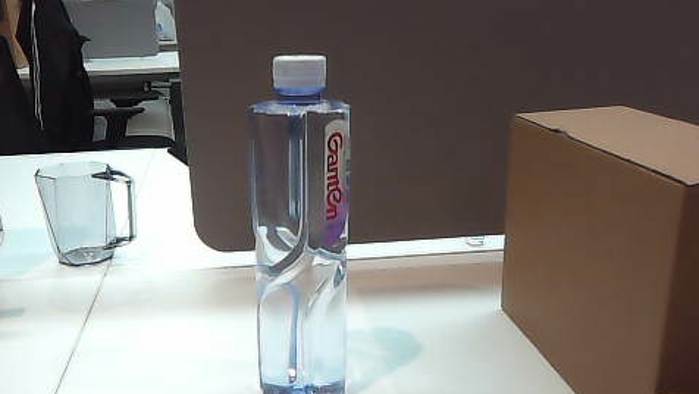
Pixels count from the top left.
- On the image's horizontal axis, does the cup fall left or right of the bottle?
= left
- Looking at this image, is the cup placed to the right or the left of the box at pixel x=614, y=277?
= left
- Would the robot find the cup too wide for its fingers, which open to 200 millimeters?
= no
